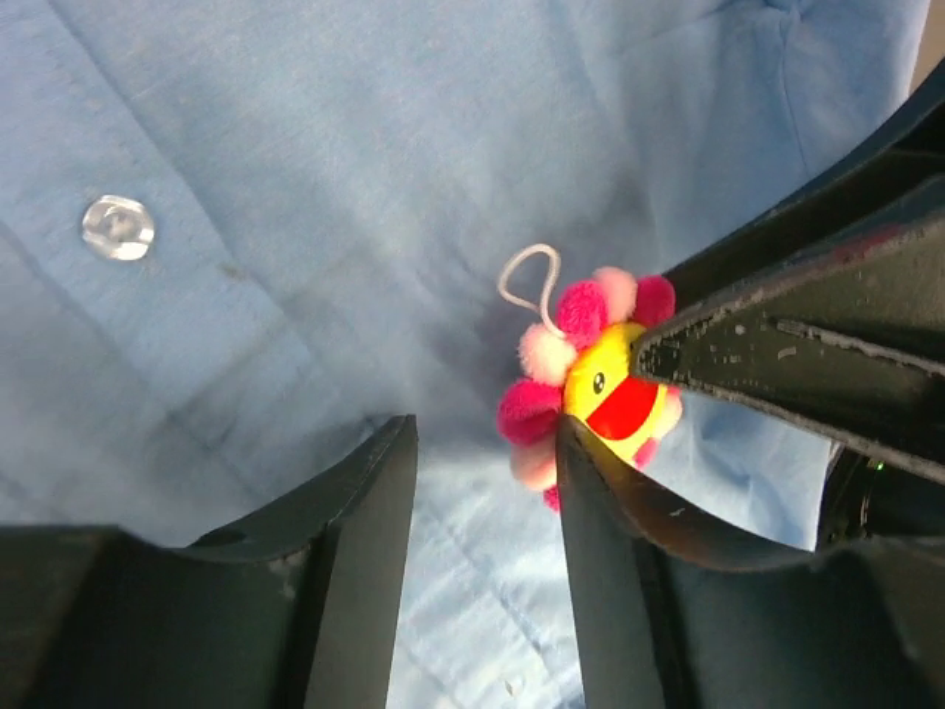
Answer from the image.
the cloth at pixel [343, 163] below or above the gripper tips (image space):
above
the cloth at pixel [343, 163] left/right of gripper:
left
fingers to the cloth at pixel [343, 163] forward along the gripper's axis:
3.6cm
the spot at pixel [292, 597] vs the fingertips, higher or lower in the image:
lower
